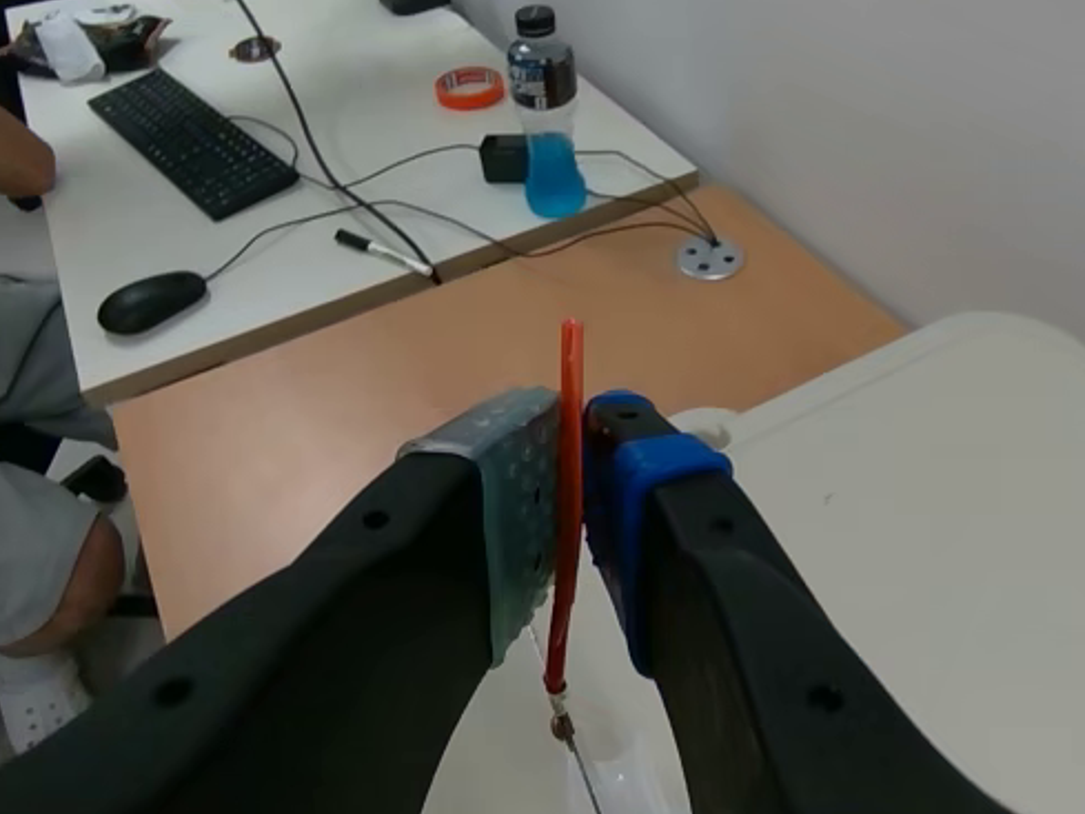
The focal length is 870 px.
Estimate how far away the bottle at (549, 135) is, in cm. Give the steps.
True span ≈ 22.3 cm
Opposite edges: (533, 5), (560, 216)
Apparent span = √((560 - 533)² + (216 - 5)²) = 213 px
Distance = focal length · true span / apparent span = 870 · 22.3 / 213 = 91.1 cm
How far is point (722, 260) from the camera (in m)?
0.924
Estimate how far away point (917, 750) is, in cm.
6.1
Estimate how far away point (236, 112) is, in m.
1.135
